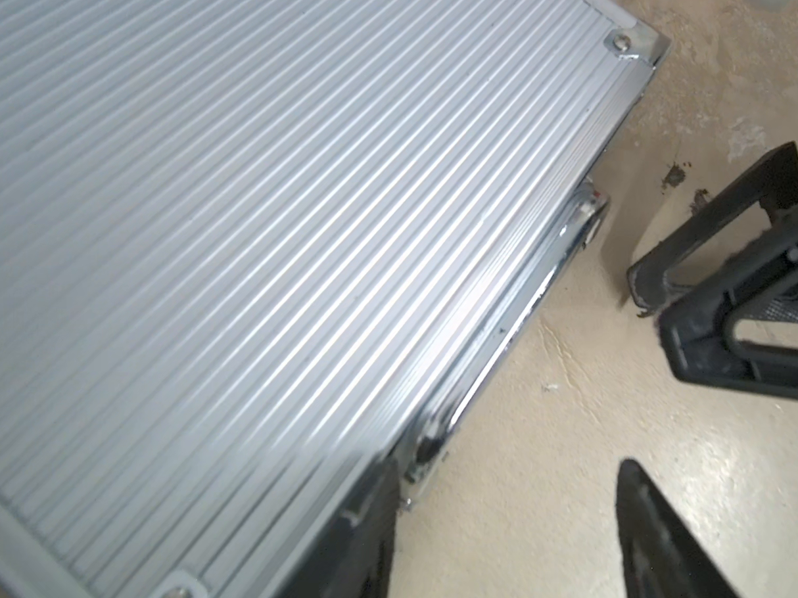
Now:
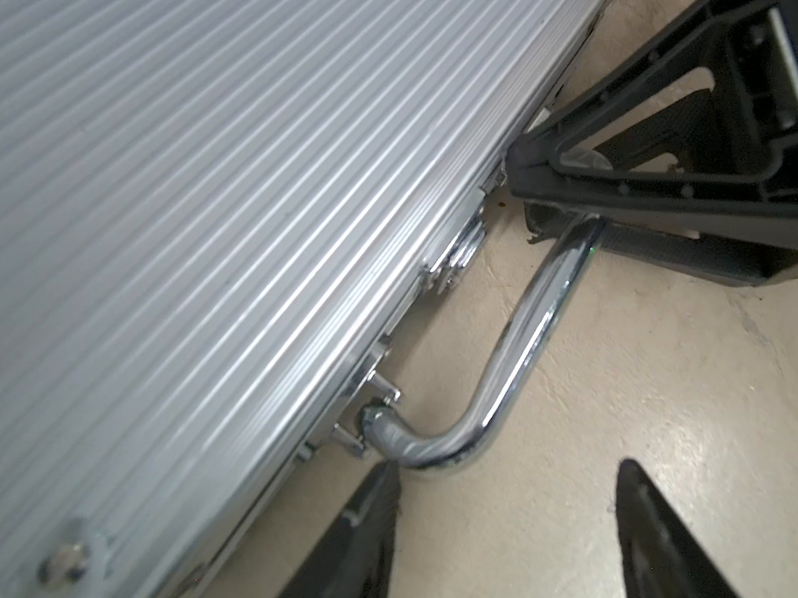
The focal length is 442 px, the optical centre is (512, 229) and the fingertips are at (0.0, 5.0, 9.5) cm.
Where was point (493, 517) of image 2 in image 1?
[532, 521]
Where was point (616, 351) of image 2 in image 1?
[646, 369]
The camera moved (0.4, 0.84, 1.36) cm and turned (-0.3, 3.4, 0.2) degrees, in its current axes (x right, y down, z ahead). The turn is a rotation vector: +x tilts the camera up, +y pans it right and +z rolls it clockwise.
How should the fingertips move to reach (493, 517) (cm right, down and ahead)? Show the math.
In image 1: (532, 521)
Lens distortion: small
Without the rotation = (532, 521) rotated by (0.3, -3.4, -0.2) degrees = (507, 517)
Shift in x = 507 − 493 = 14 px
Pixels from centre = 507 − 512 = -5 px
Depth = (focal length × move right − pixels from centre × move ahead) / shift = (442 × 0.4 − (-5) × 1.36) / 14 = (176.8 − (-6.8)) / 14 = 183.6 / 14 = 13.1 cm
Right of the camera ≈ -0.5 cm
Down from the camera ≈ 8.0 cm
From the fingertips = (right, down, depth) − fingertips = (-0.5, 8.0, 13.1) − (0.0, 5.0, 9.5) = (-0.5, 3.0, 3.6) cm
If I closed now, would that point be between the fingertips? no
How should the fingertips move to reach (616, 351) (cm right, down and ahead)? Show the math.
In image 1: (646, 369)
Lens distortion: small, but non-square pixels can throw off triangulation
Estimated depth ≈ 16.3 cm
Right of the camera ≈ 3.9 cm
Down from the camera ≈ 4.2 cm
From the fingertips = (right, down, depth) − fingertips = (3.9, 4.2, 16.3) − (0.0, 5.0, 9.5) = (3.9, -0.8, 6.8) cm
If I closed now, would that point be between the fingertips? no
